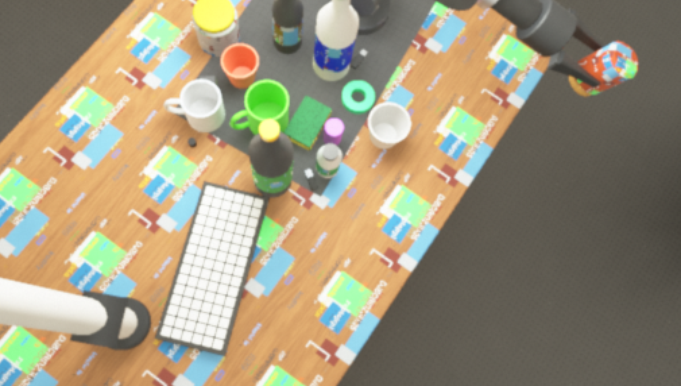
Query: depth from camera for the sponge at <308, 123>
Answer in metres. Round it. Tell me briefly.
Result: The camera is separated from the sponge at <308, 123> by 1.3 m.
Query: How distant is the bottle at <336, 34> from the keyboard at <213, 269>, in metres? Round it. Tell me briefly.
Result: The real-world distance between the keyboard at <213, 269> and the bottle at <336, 34> is approximately 0.5 m.
Query: From where this photo was taken, how far away is the bottle at <336, 34>, in metres? Round it. Tell me briefly.
Result: From the lens, the bottle at <336, 34> is about 1.2 m away.
Query: what is distance between the sponge at <308, 123> and the spot at <246, 209>
Answer in metres. Round it. Tell me briefly.
Result: The sponge at <308, 123> and the spot at <246, 209> are 0.2 m apart.
Query: what depth is the spot at <277, 42> at
Answer in metres. Round it. Tell me briefly.
Result: The spot at <277, 42> has a depth from the camera of 1.3 m.
Query: I want to know how far the keyboard at <213, 269> is from the camera. Answer in metres. Round it. Tell me briefly.
Result: The z-distance from the camera to the keyboard at <213, 269> is 1.2 m.
Query: Is the camera more than 2.7 m away from the spot at <285, 118>?
Result: No
